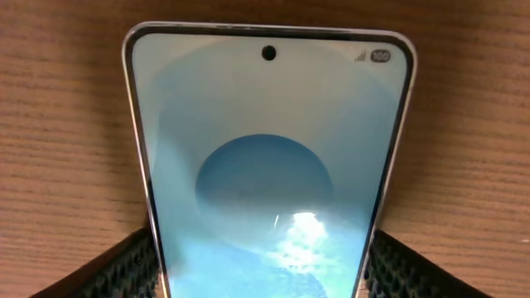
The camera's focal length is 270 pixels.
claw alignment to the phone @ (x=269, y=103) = right: 2 mm / up: 52 mm
